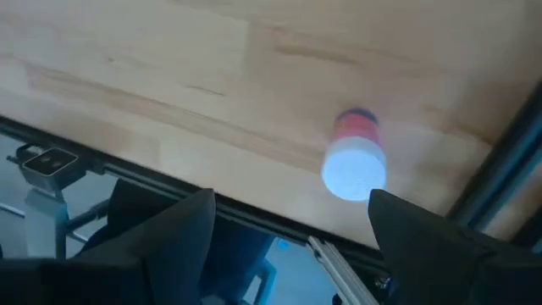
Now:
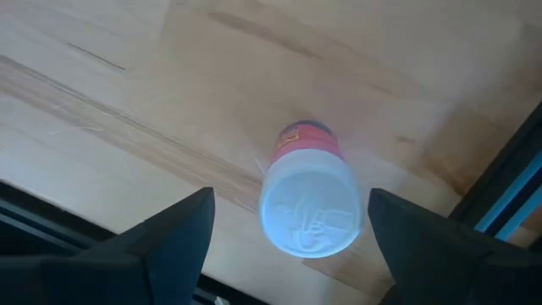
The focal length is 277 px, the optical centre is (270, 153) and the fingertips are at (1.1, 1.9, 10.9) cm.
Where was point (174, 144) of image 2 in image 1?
[263, 137]
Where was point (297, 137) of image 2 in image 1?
[345, 127]
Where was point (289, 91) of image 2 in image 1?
[338, 90]
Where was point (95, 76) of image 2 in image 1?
[206, 102]
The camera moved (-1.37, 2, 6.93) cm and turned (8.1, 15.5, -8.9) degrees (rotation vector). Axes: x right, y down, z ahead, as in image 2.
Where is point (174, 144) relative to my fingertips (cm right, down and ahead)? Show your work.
Match in image 1: (263, 137)
Lens distortion: small
With the camera's turn undone = (263, 137) rotated by (-8.1, -15.5, 8.9) degrees = (185, 170)
Parallax in y = 170 - 144 = 26 px
Pixels from centre = 170 - 153 = 17 px
Depth = (focal length * move down - pixels from centre * move ahead) / parallax = (277 * 2 - 17 * 6.93) / 26 = (554 - 117.81) / 26 = 436.19 / 26 = 16.8 cm
Right of the camera = (x - centre x) * depth / focal length = (174 - 270) * 16.8 / 277 = -5.8 cm
Down from the camera = (y - centre y) * depth / focal length = (144 - 153) * 16.8 / 277 = -0.5 cm
From the fingertips = (right, down, depth) - fingertips = (-5.8, -0.5, 16.8) - (1.1, 1.9, 10.9) = (-6.9, -2.4, 5.9) cm
If I closed now, would that point be between the fingertips? no
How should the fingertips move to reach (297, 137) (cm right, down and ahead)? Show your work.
Match in image 1: (345, 127)
Lens distortion: small
With the camera's turn undone = (345, 127) rotated by (-8.1, -15.5, 8.9) degrees = (268, 172)
Parallax in y = 172 - 137 = 35 px
Pixels from centre = 172 - 153 = 19 px
Depth = (focal length * move down - pixels from centre * move ahead) / parallax = (277 * 2 - 19 * 6.93) / 35 = (554 - 131.67) / 35 = 422.33 / 35 = 12.1 cm
Right of the camera = (x - centre x) * depth / focal length = (297 - 270) * 12.1 / 277 = 1.2 cm
Down from the camera = (y - centre y) * depth / focal length = (137 - 153) * 12.1 / 277 = -0.7 cm
From the fingertips = (right, down, depth) - fingertips = (1.2, -0.7, 12.1) - (1.1, 1.9, 10.9) = (0.1, -2.6, 1.2) cm
If I closed now, would that point be between the fingertips? no
